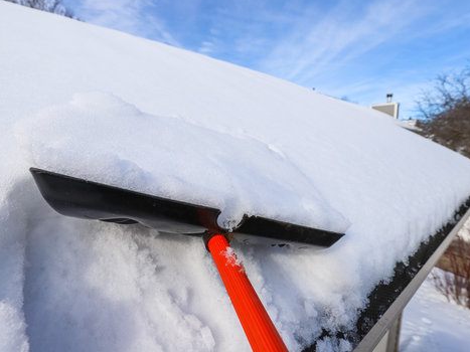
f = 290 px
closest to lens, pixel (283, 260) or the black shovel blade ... The black shovel blade
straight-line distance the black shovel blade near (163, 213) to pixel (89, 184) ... 14.2 cm
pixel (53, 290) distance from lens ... 53.8 cm
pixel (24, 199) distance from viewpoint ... 58.8 cm
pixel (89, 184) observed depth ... 50.6 cm
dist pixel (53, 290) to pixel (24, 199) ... 19.1 cm
